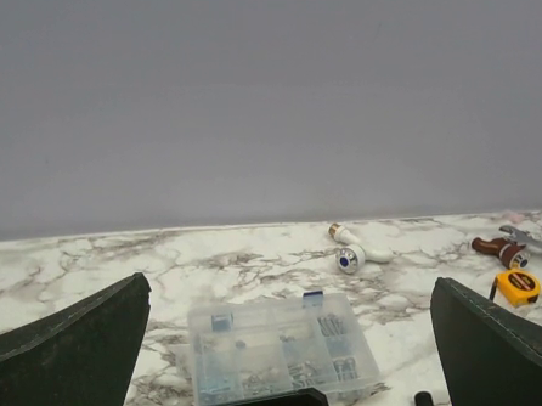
I'm checking: the surface at (x=215, y=60) further than 90 cm from the camera? -> nope
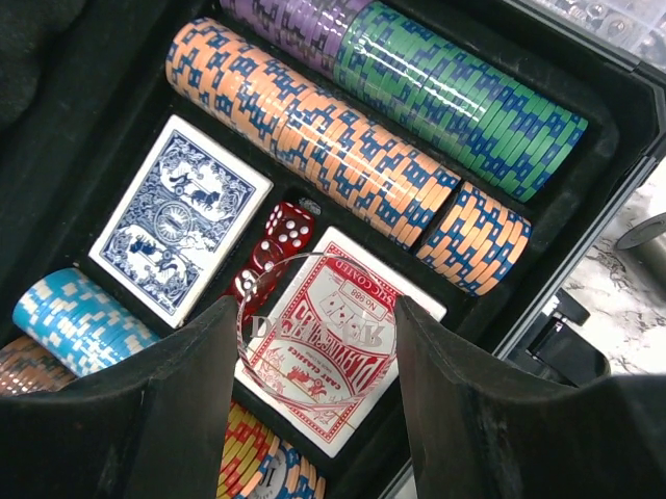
I'm checking: the surface at (x=366, y=326) further than 24 cm from the camera? -> nope
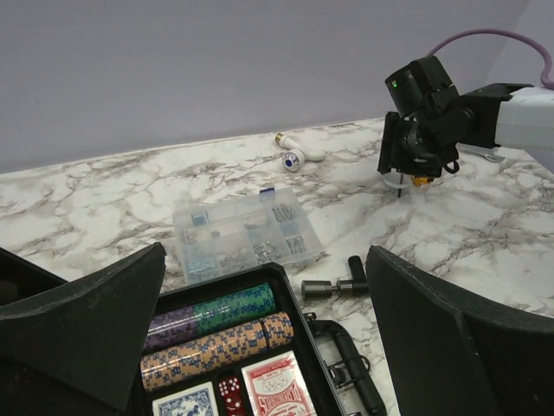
I'm checking: the surface at (x=433, y=150) further than 20 cm from the camera? -> yep
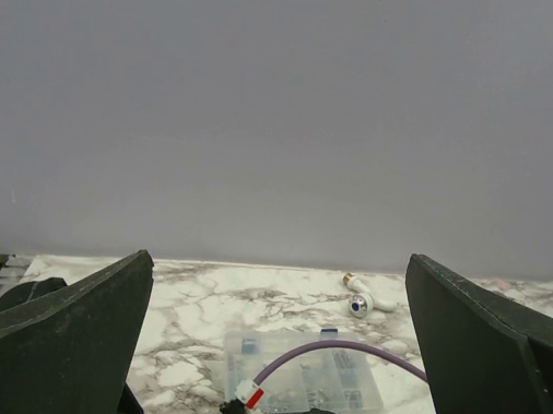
I'm checking: the surface at (x=47, y=388) further than 17 cm from the camera? -> nope
